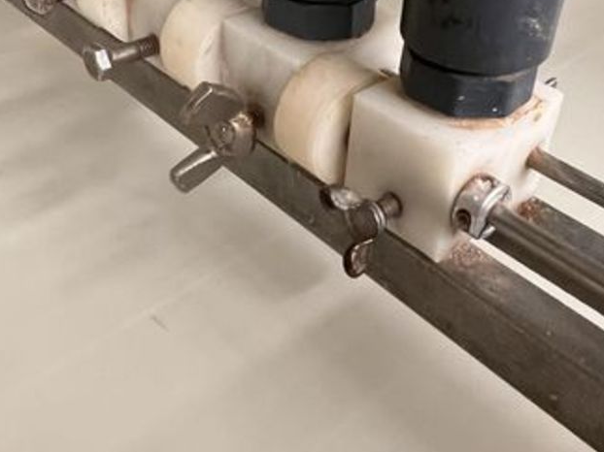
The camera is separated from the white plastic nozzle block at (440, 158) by 29cm.
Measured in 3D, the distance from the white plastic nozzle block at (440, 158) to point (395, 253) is 3cm.
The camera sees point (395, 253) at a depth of 30cm.
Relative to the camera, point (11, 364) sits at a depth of 34cm.
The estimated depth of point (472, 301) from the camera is 28cm.
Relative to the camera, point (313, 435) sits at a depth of 33cm.
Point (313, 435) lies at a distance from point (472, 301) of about 9cm.
